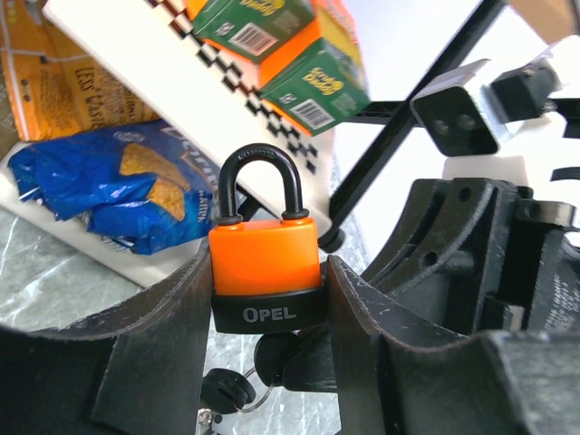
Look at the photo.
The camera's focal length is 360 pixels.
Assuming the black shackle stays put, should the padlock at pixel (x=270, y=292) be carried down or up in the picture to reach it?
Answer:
up
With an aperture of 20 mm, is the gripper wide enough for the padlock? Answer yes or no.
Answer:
no
